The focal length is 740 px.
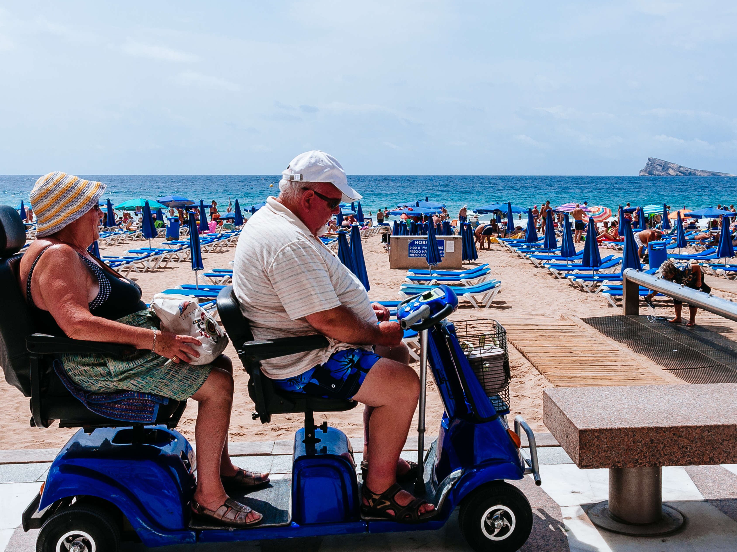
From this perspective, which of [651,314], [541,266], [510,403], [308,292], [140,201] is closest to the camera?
[308,292]

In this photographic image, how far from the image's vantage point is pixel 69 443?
2.75 metres

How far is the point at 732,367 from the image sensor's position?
6.01 metres

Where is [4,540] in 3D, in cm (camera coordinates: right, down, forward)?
(-144, 105, 293)

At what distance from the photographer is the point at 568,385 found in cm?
567

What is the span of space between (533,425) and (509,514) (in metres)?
2.06

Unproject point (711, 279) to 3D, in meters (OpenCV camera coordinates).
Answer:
(6.70, 0.07, 14.39)

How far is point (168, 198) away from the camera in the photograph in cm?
2987

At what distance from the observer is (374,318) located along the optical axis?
2.79 m

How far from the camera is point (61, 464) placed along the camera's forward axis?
8.64 ft

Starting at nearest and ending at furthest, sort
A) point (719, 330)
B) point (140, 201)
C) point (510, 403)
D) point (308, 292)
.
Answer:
point (308, 292) < point (510, 403) < point (719, 330) < point (140, 201)

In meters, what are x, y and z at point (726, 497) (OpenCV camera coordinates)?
(1.58, 0.98, 3.21)

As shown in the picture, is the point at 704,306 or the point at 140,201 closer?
the point at 704,306

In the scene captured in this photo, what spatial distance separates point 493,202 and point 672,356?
62.2 metres

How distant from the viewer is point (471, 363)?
2.79 m

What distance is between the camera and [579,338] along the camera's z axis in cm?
741

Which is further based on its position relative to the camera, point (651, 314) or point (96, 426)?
point (651, 314)

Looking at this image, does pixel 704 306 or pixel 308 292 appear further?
pixel 704 306

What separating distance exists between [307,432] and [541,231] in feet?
88.5

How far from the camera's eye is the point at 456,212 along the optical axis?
52.0 m

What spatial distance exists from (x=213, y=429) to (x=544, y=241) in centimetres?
1790

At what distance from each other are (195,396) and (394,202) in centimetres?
6181

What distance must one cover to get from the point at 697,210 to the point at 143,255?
18.3 m
